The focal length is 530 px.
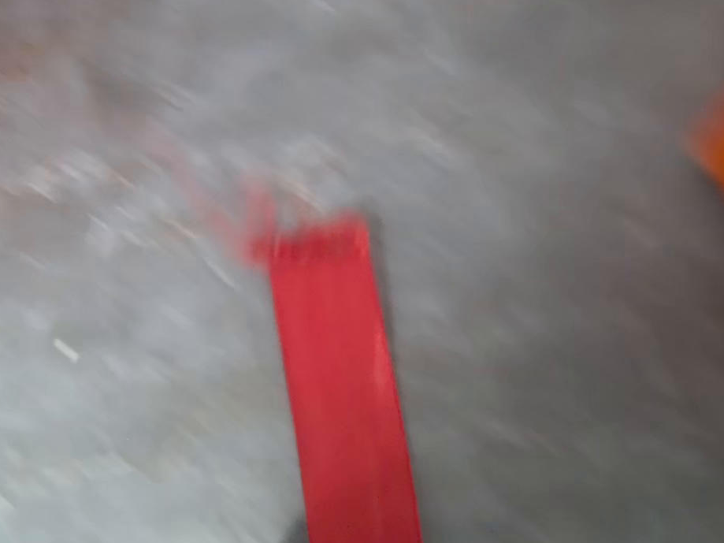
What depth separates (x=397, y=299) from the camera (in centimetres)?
9.5

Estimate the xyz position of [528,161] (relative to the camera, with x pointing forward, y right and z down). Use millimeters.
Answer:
(94, 27, -17)

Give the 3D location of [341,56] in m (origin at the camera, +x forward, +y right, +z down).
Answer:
(0.099, -0.005, -0.036)

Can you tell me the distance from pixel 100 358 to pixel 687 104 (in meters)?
0.111

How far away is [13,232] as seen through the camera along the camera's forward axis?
0.339 ft

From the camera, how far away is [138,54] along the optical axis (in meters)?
0.103

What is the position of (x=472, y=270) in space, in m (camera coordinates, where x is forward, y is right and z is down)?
(0.094, 0.018, 0.000)

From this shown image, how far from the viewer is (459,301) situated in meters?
0.094

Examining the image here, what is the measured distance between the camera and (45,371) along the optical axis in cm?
10.1

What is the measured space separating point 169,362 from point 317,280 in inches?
1.30

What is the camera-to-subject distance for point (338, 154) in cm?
9.7

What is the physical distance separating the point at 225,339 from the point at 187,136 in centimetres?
3.8

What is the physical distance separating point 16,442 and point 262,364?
2.24 inches

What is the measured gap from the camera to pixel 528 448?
0.091 m

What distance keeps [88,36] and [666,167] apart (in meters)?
0.109

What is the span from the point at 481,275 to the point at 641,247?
0.024m

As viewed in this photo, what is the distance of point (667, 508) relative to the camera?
89 millimetres

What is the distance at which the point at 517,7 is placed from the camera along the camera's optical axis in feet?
0.316
